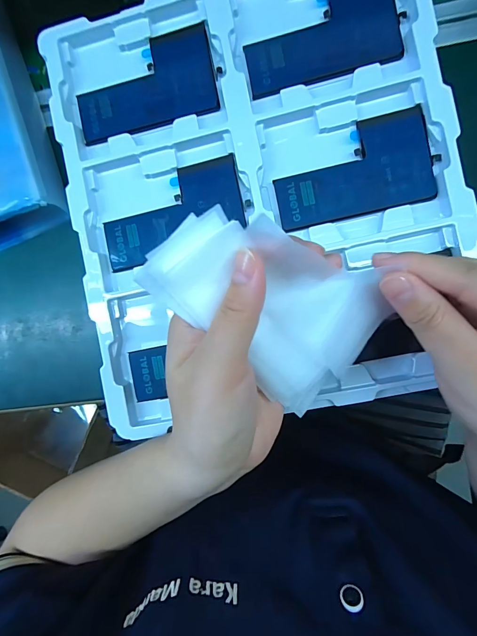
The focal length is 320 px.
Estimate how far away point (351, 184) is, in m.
0.226
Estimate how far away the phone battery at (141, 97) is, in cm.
24.6
